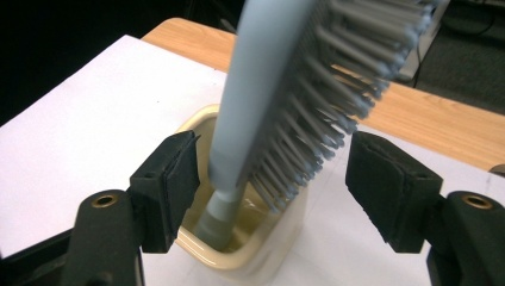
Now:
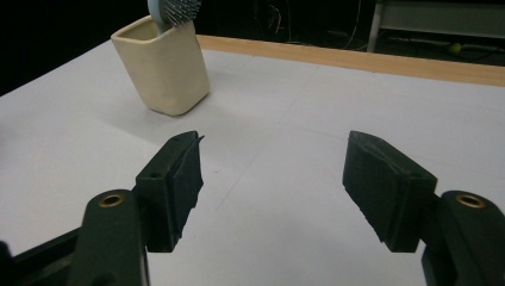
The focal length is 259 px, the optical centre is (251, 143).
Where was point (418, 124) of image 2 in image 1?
out of view
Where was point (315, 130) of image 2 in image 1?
out of view
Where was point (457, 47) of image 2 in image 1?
out of view
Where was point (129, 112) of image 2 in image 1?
hidden
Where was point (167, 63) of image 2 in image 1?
[256, 270]
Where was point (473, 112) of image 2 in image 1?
out of view
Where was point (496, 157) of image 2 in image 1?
out of view
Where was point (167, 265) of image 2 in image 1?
out of view
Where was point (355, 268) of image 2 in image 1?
out of view
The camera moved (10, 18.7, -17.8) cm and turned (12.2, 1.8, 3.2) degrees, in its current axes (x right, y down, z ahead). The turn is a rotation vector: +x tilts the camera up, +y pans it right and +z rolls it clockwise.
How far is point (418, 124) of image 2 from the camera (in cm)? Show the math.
Same point in image 1: out of view, so can't triangulate
Depth by eye ≈ 28.2 cm
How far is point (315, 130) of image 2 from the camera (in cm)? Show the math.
Same point in image 1: out of view, so can't triangulate
Depth by eye ≈ 29.7 cm
